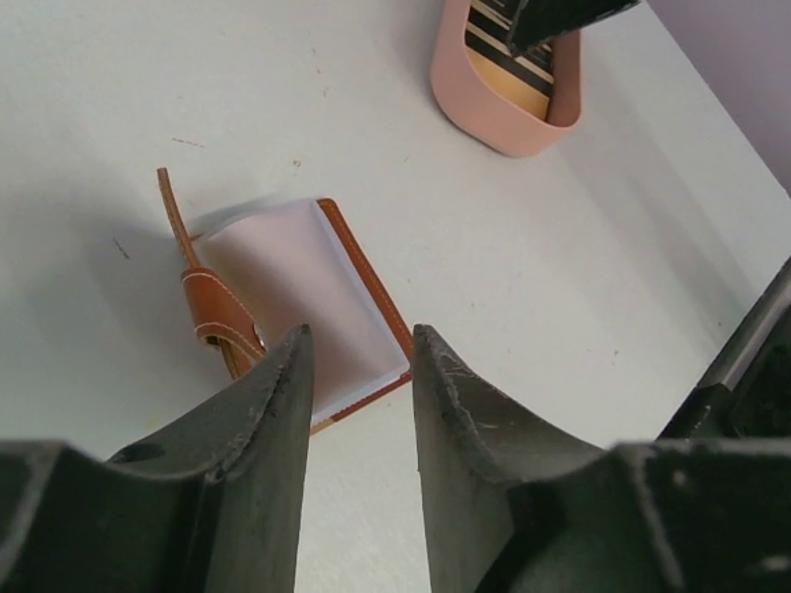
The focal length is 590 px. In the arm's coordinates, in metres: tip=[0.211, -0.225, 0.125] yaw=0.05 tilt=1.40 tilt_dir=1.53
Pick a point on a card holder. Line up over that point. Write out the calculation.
Card holder: at (278, 275)
Spot straight below the gripper: (228, 432)
Offset right in the image ≈ 0.011 m
Offset up in the image ≈ 0.070 m
Image right, in the arm's axes = (cos(yaw), sin(yaw)) = (cos(0.05), sin(0.05)) = (0.999, 0.050)
Image up, in the arm's axes = (-sin(yaw), cos(yaw)) = (-0.050, 0.999)
Move = offset right · image right + offset up · image up = 0.011 · (0.999, 0.050) + 0.070 · (-0.050, 0.999) = (0.007, 0.070) m
New position = tip + move = (0.211, -0.225) + (0.007, 0.070) = (0.218, -0.155) m
Distance to move = √(0.007² + 0.070²) = 0.070 m
Lined up before the move (within 0.02 m)? 0.070 ≥ 0.02, so no
